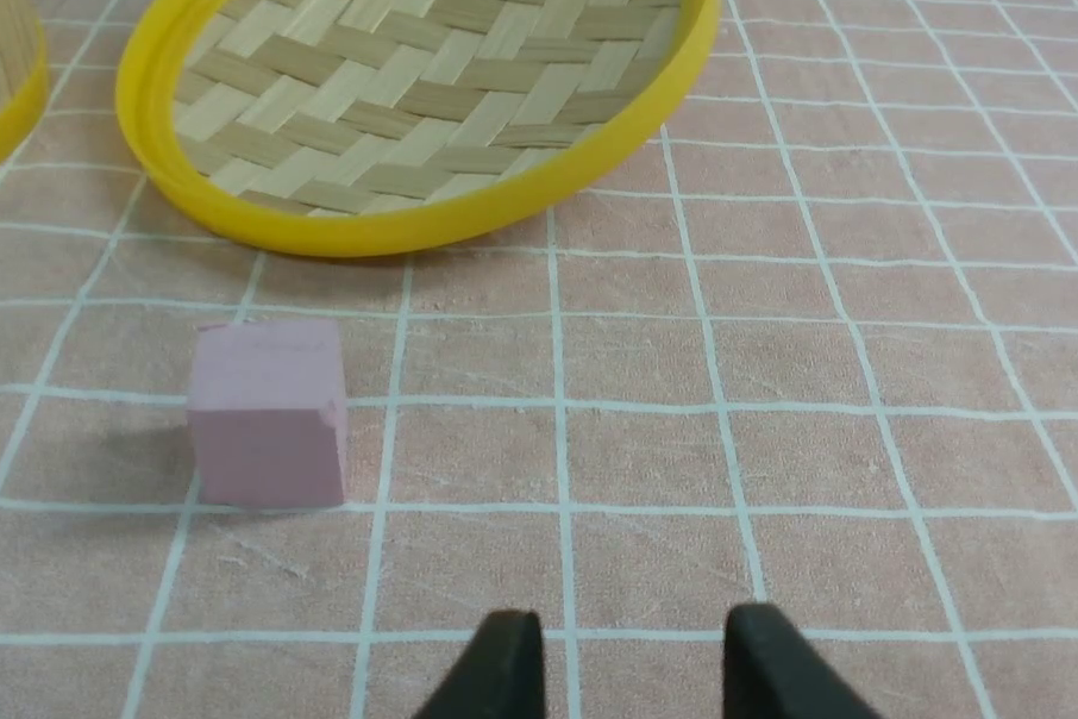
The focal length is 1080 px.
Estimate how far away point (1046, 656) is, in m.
0.26
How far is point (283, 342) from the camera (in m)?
0.28
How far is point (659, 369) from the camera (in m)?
0.33
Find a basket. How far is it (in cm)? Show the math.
Pixel: (371, 105)
Opposite edges: (118, 108), (674, 108)
Apparent span = 674 - 118 = 556 px
Real span ≈ 20.3 cm
Depth = focal length × real span / apparent span = 1080 × 20.3 / 556 = 39.4 cm
